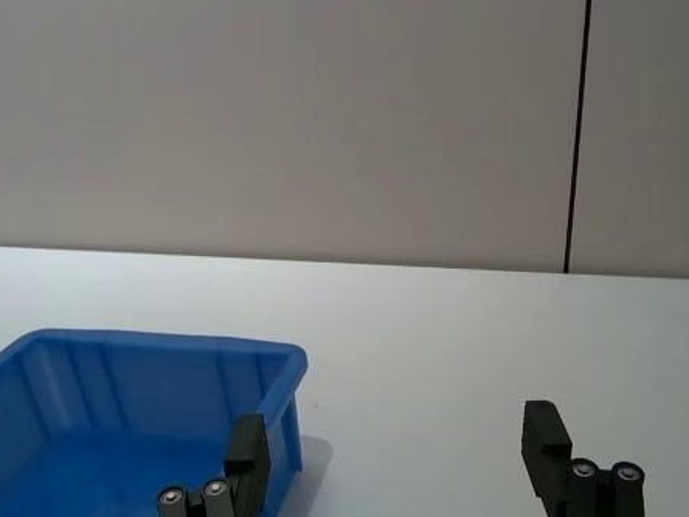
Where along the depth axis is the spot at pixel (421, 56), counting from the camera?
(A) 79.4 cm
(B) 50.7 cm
B
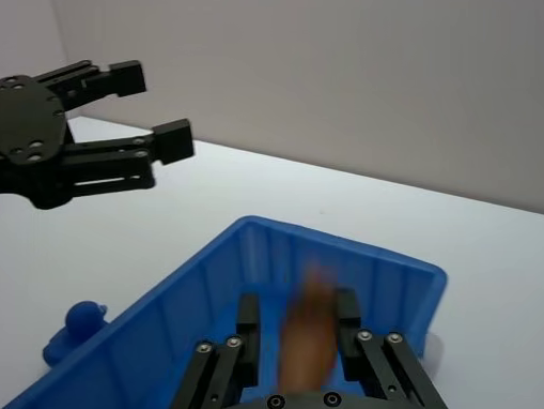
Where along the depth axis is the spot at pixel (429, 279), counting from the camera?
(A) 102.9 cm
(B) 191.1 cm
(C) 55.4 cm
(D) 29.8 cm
D
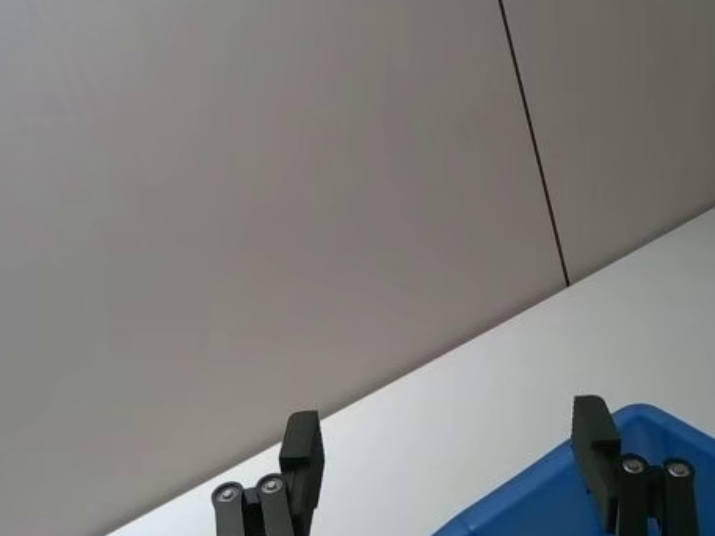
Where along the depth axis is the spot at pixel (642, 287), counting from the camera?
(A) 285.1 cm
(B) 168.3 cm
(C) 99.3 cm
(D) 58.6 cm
D
